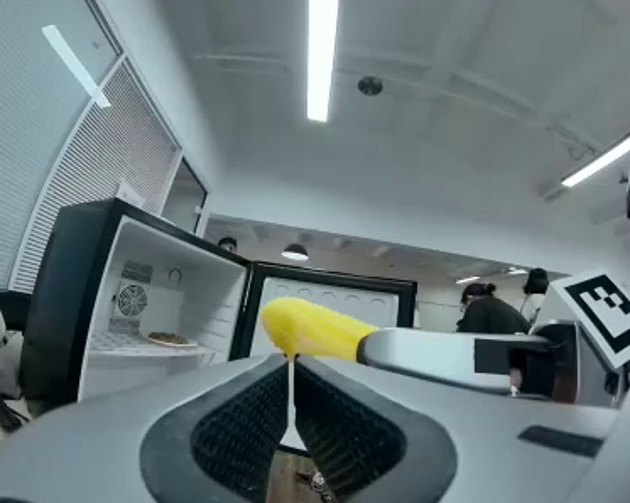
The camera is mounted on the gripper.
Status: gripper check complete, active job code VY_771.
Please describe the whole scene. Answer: A gripper with dark, textured fingertips is at the front of an indoor room with a pale ceiling and long strip lights. A dark cabinet with a white interior stands open on the left, with a plate of food on its shelf. A yellow object and a grey gripper-like device with a black and white marker are on the right, and people with dark hair are in the background.
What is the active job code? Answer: VY_771
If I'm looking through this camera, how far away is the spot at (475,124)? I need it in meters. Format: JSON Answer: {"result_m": 2.85}
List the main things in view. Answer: Gripper, open fridge, plate of food, yellow object, black and white marker, ceiling lights, people
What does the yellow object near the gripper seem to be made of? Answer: Probably plastic or rubber
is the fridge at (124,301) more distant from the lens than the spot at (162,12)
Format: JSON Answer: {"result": false}
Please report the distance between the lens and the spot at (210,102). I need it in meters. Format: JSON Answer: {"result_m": 2.44}
